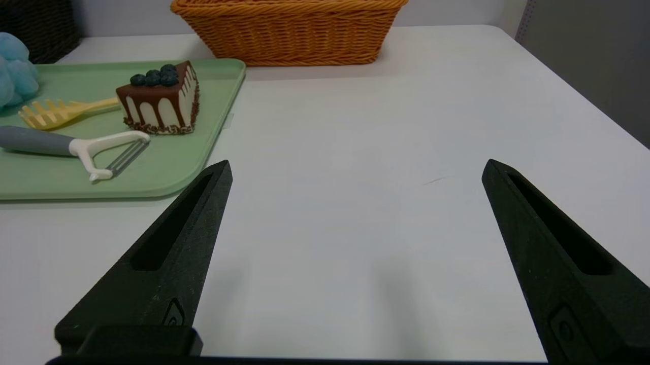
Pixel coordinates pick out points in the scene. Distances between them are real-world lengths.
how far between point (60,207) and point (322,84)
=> I'd say 29.1 centimetres.
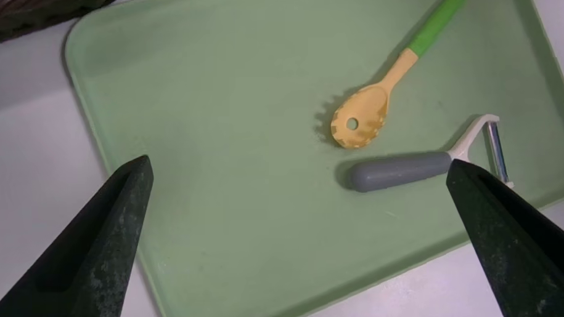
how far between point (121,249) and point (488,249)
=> I'd say 9.1 centimetres.
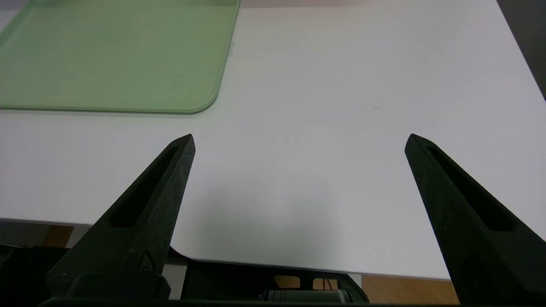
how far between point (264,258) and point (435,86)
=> I'd say 29.4 centimetres.
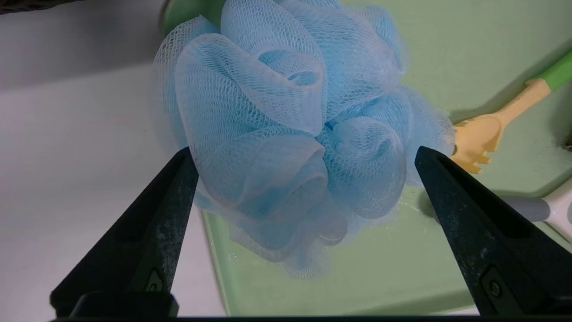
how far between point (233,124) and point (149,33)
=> I'd say 13.6 centimetres.
